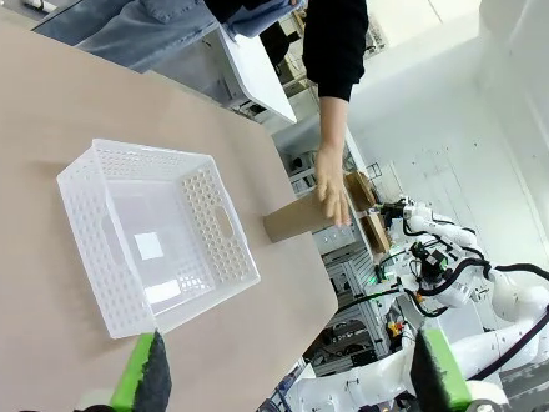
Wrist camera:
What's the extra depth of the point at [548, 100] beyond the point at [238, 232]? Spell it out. two hundred eighty-seven centimetres
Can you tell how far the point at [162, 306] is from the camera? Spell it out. fifty-six centimetres
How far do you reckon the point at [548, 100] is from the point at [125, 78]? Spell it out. four hundred six centimetres
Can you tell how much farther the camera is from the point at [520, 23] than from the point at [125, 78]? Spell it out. two hundred sixty-seven centimetres
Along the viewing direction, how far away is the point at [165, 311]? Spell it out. fifty-six centimetres
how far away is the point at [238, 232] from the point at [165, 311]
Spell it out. eighteen centimetres
